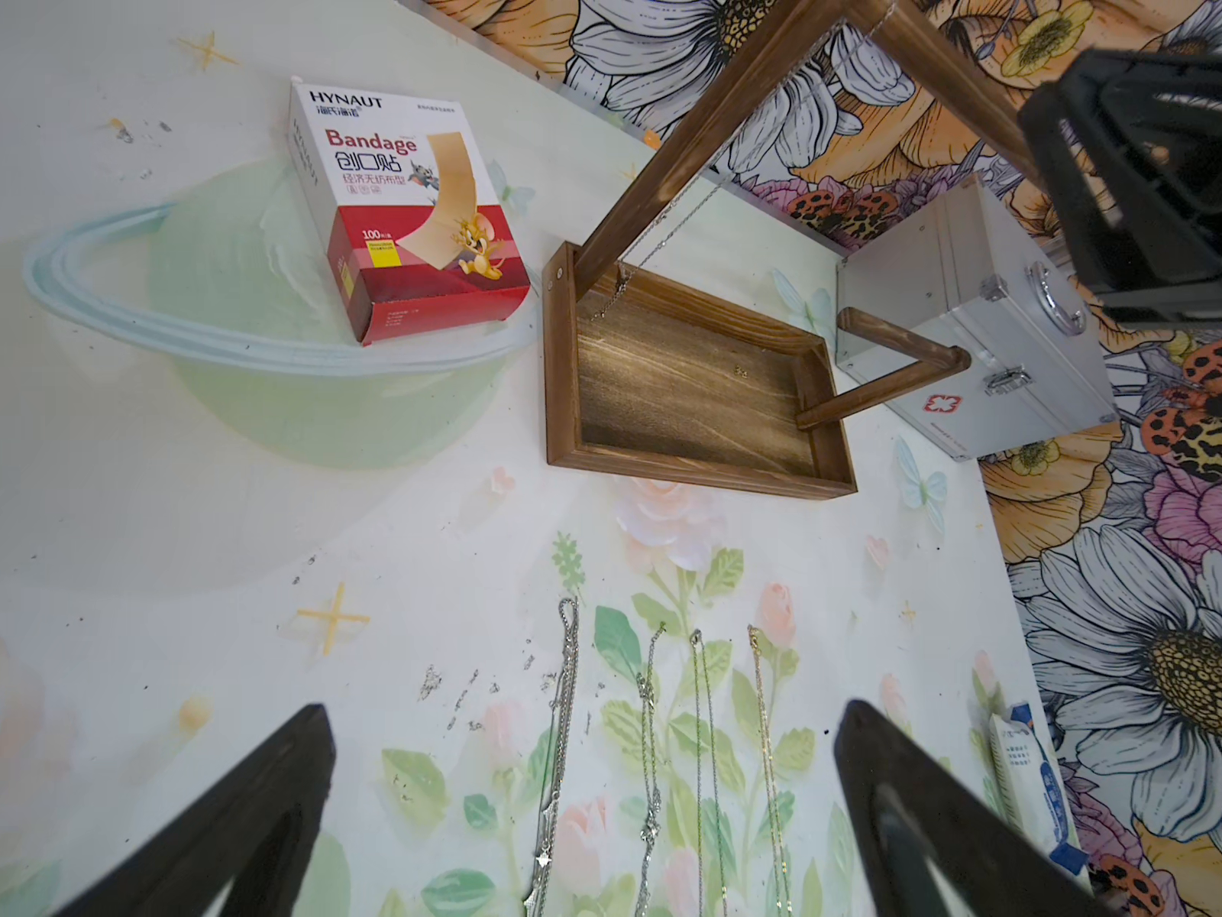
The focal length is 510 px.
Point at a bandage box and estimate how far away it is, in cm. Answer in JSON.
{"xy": [413, 215], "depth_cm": 30.3}
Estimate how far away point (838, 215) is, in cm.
67.4
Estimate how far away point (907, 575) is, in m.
0.542
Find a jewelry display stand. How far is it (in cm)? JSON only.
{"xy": [684, 389], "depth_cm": 44.2}
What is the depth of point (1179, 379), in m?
0.618
